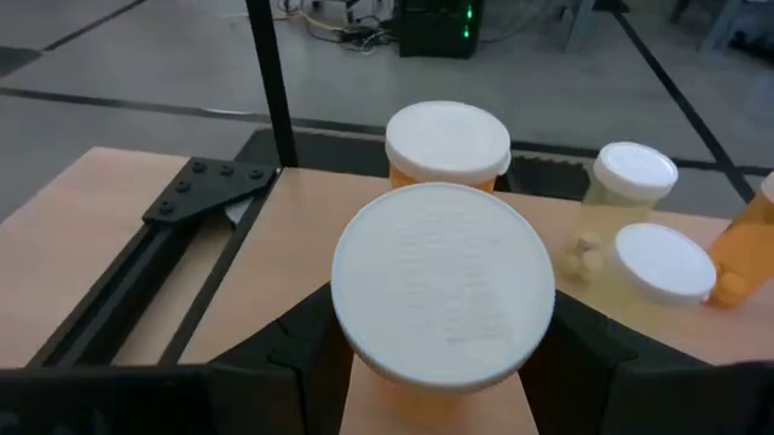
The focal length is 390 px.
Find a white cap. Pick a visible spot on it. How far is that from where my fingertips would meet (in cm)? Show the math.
Where the fingertips would meet: pixel (427, 289), depth ≈ 11.0 cm
White cap: pixel (444, 290), depth ≈ 7.7 cm
Forward = object depth − fingertip depth = 7.7 − 11.0 = -3.3 cm
Right of the fingertips ≈ 0.0 cm
Down from the fingertips ≈ -0.6 cm
Total distance = √(forward² + right² + down²) = √((-3.3)² + 0.0² + (-0.6)²) = 3.4 cm
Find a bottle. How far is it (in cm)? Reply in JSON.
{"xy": [633, 175], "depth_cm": 13.7}
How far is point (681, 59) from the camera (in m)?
2.508
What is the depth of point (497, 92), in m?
2.148
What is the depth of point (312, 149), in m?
1.739
